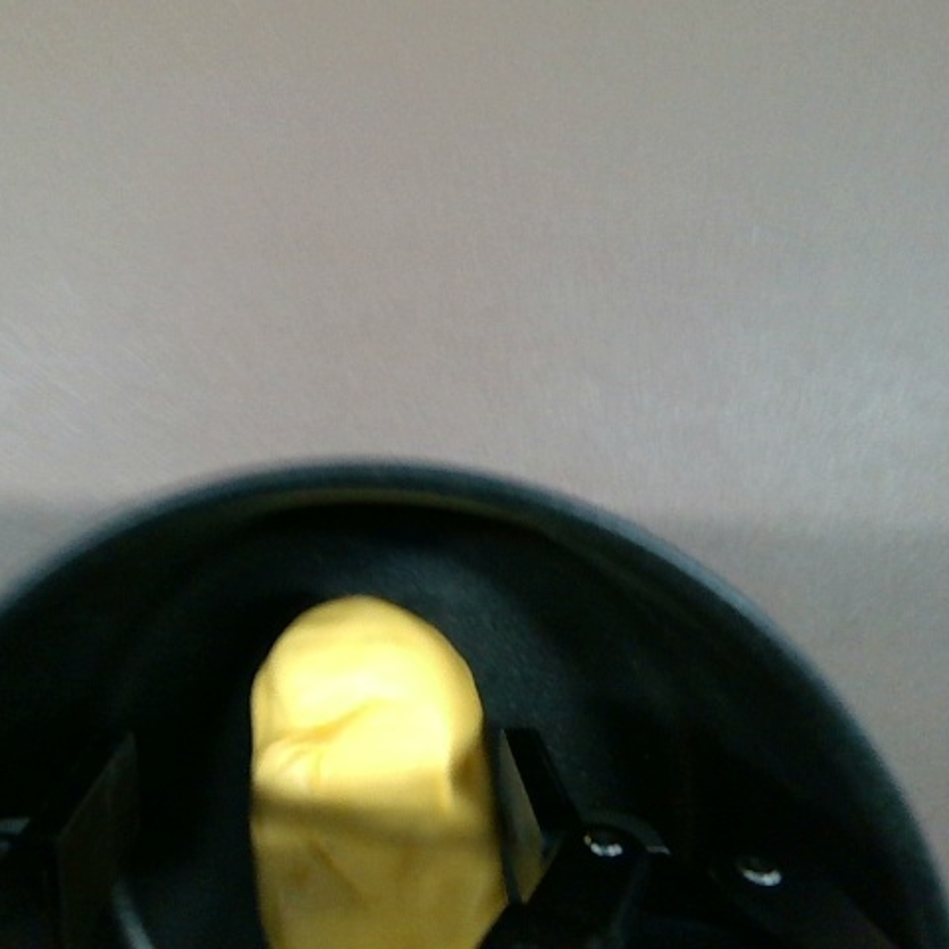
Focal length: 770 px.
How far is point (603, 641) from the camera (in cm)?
18.6
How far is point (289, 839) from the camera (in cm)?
14.6
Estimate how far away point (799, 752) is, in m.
0.123
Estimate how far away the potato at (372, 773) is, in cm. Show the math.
Real size ~ 4.7 cm
Opposite edges: (252, 773), (491, 773)
Apparent size = 491 - 252 = 239 px
Distance = focal length * real size / apparent size = 770 * 4.7 / 239 = 15.1 cm
